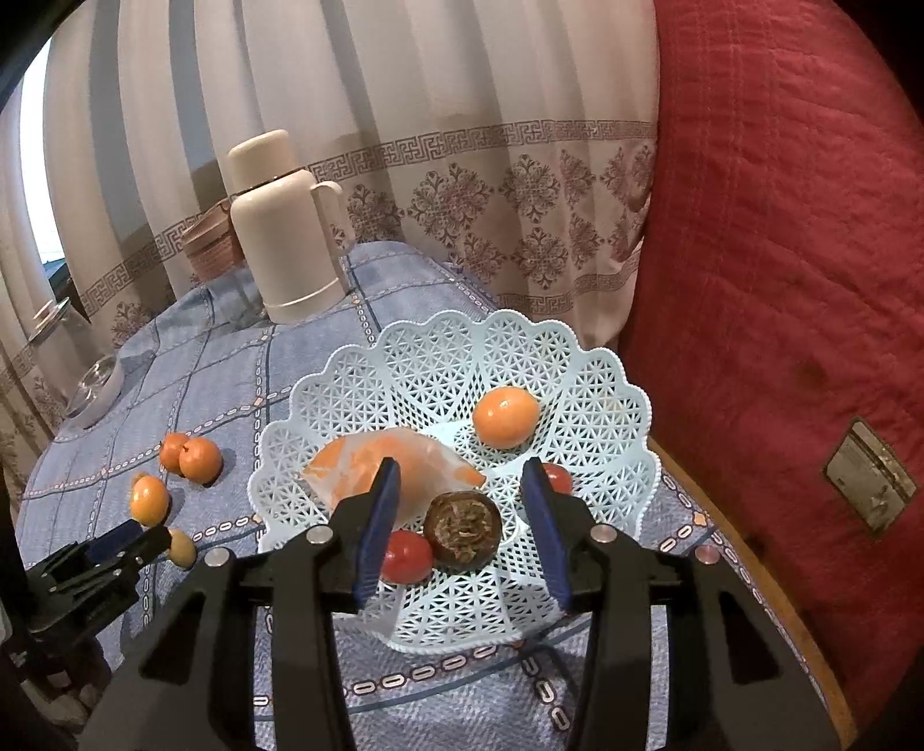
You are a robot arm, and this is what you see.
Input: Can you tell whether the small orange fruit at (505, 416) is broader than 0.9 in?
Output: yep
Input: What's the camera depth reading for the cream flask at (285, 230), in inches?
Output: From where the picture was taken, the cream flask at (285, 230) is about 14.1 in away.
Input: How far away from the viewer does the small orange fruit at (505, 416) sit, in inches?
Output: The small orange fruit at (505, 416) appears at a camera distance of 8.2 in.
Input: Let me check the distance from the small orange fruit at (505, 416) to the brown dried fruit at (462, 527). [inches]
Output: As the crow flies, the small orange fruit at (505, 416) to the brown dried fruit at (462, 527) is 2.8 in.
